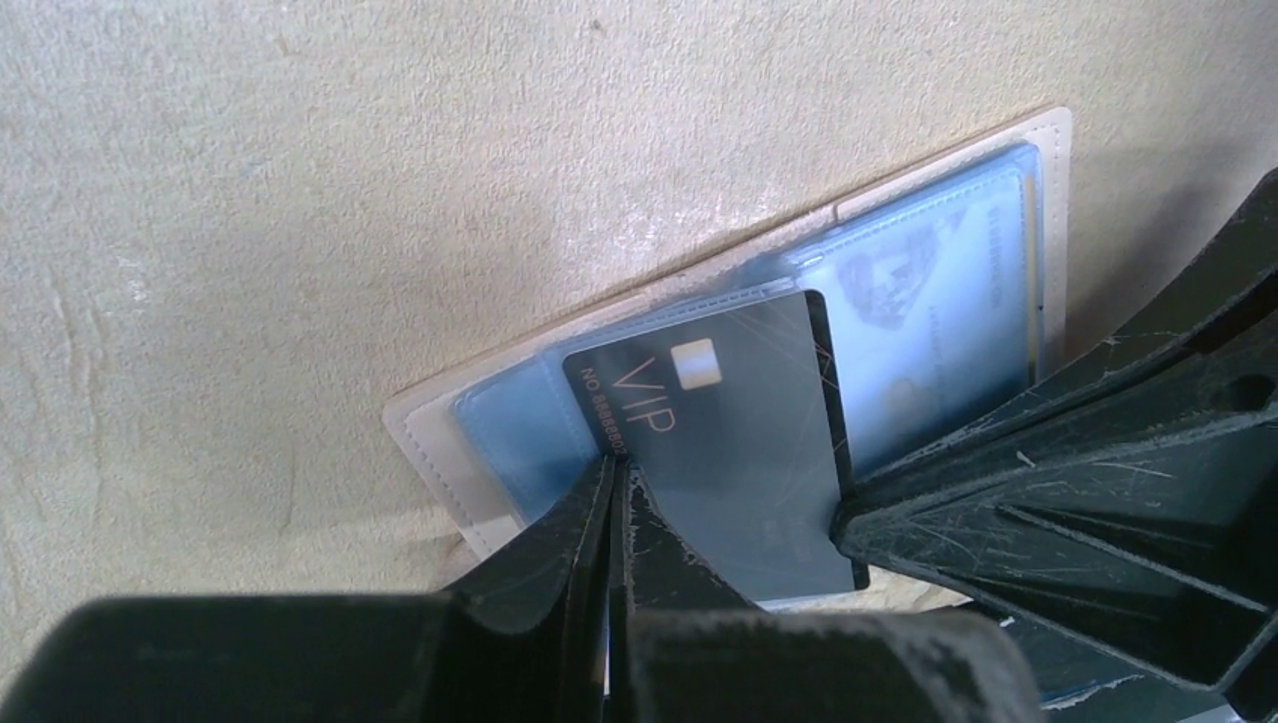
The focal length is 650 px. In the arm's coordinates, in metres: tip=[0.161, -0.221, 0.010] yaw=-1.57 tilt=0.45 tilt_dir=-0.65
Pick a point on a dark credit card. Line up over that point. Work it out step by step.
Dark credit card: pixel (707, 395)
Where the gripper would land: (608, 459)
Offset right in the image ~ 0.020 m
Offset up in the image ~ 0.020 m
Image right, in the arm's axes = (cos(yaw), sin(yaw)) = (cos(-1.57), sin(-1.57)) = (0.001, -1.000)
Image up, in the arm's axes = (-sin(yaw), cos(yaw)) = (1.000, 0.001)
Move = offset right * image right + offset up * image up = 0.020 * (0.001, -1.000) + 0.020 * (1.000, 0.001) = (0.020, -0.020) m
Goal = tip + move = (0.161, -0.221) + (0.020, -0.020) = (0.181, -0.241) m
Distance to move = sqrt(0.020**2 + (-0.020)**2) = 0.028 m
Lined up before moving (within 0.02 m)? 0.028 >= 0.02, so no
